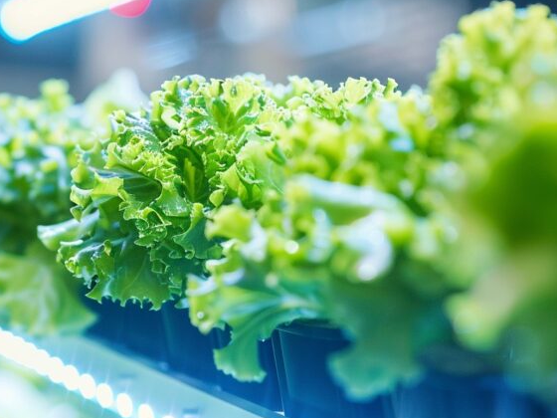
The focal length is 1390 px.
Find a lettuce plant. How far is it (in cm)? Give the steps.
Location: (167, 186)
Edges: (82, 280), (265, 82)
Size in pixels = √((265 - 82)² + (280 - 82)²) = 270 px
Actual size ≈ 16.5 cm
Distance from the camera = focal length × actual size / size in pixels = 1390 × 16.5 / 270 = 84.9 cm
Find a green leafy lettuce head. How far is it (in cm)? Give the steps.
Location: (336, 238)
Edges: (260, 378), (391, 82)
Size in pixels = √((391 - 260)² + (378 - 82)²) = 324 px
Actual size ≈ 16.0 cm
Distance from the camera = focal length × actual size / size in pixels = 1390 × 16.0 / 324 = 68.6 cm
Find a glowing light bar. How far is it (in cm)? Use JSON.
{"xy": [108, 397], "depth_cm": 93.4}
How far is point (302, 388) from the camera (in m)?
0.813
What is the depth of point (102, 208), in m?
0.873
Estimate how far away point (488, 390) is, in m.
0.715
